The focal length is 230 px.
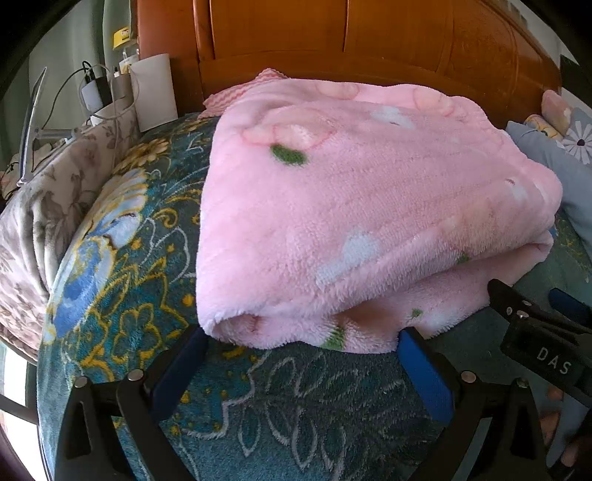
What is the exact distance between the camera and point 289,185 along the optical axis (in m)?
0.081

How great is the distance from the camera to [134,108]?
265mm

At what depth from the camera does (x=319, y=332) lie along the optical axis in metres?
0.093

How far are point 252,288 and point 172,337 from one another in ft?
0.224

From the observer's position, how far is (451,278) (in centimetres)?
10.0

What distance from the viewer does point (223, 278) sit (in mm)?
76

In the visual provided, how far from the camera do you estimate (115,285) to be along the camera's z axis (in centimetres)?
11.9

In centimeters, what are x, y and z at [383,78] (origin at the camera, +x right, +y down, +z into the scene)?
(19.0, -40.3, 36.5)

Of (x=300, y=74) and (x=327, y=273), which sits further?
(x=300, y=74)

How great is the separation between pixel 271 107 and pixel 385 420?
176 millimetres

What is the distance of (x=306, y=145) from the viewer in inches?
3.40

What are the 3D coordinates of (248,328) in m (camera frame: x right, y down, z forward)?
(-0.022, 0.031, 0.095)

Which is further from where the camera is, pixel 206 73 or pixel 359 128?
pixel 206 73

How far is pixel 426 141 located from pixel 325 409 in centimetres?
13.9

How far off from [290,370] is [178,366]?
0.166ft

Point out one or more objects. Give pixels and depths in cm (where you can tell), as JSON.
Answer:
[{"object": "teal floral bedspread", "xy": [122, 281], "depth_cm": 12.3}, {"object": "floral quilt", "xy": [40, 207]}, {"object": "striped pink cloth", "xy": [236, 92], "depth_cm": 31.0}, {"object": "pink fleece garment", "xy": [363, 207], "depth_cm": 7.3}, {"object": "white box", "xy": [153, 90], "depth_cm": 26.1}]

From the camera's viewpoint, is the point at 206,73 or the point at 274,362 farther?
the point at 206,73

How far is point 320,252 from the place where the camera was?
72mm
